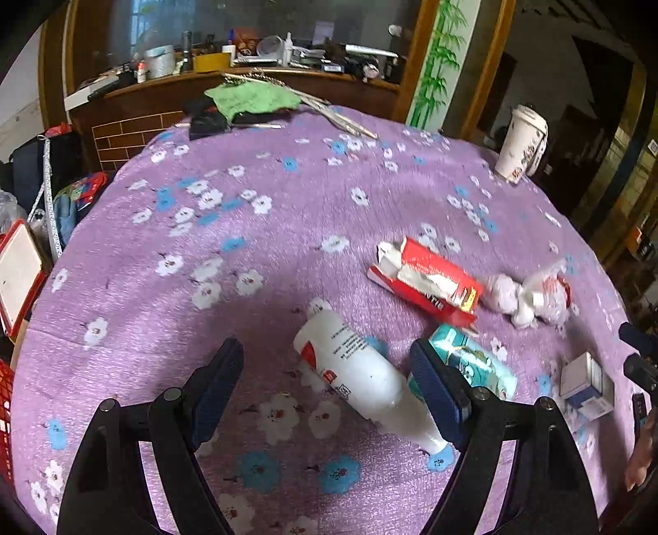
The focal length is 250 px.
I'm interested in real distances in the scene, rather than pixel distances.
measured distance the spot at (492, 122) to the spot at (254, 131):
192in
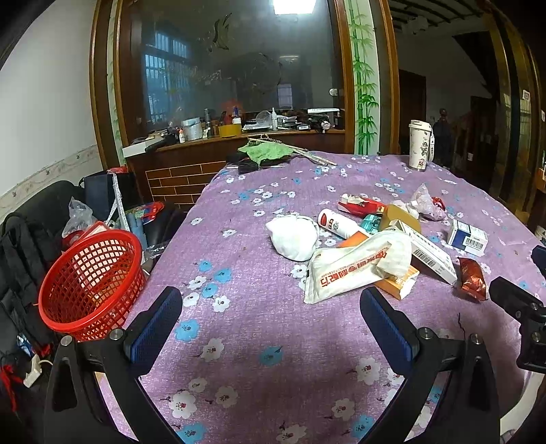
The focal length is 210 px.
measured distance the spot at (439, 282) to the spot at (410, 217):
5in
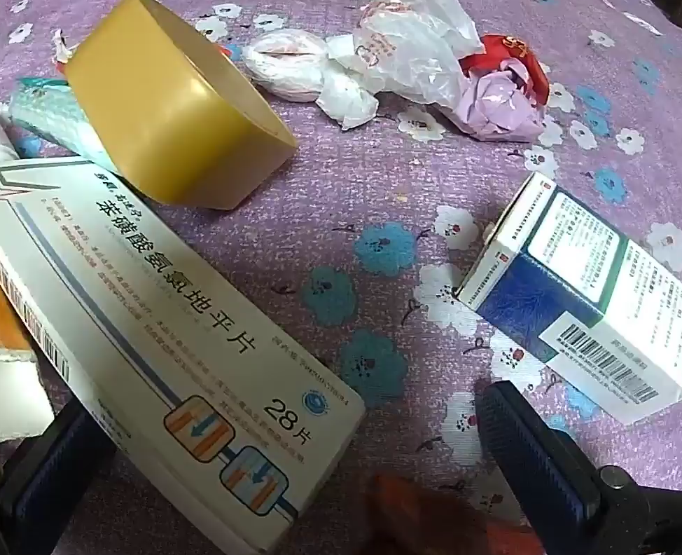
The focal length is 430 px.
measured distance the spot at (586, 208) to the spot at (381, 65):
3in
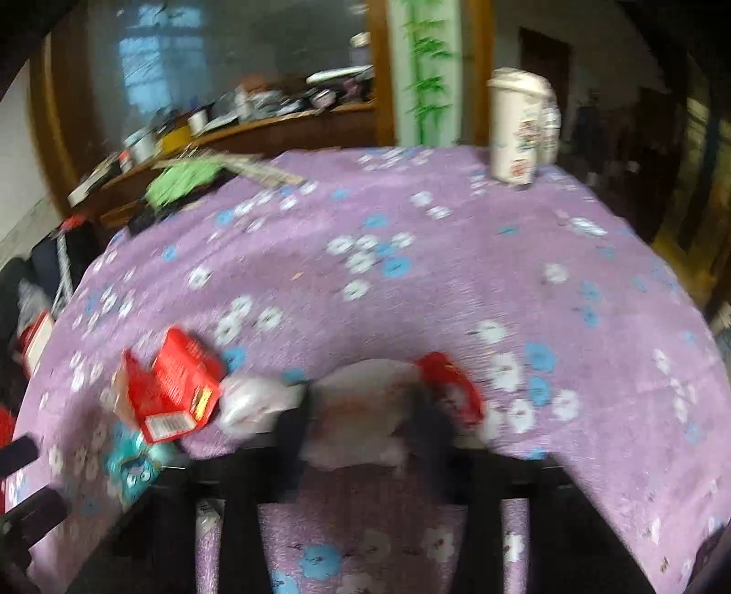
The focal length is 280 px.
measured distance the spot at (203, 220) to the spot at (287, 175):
6in
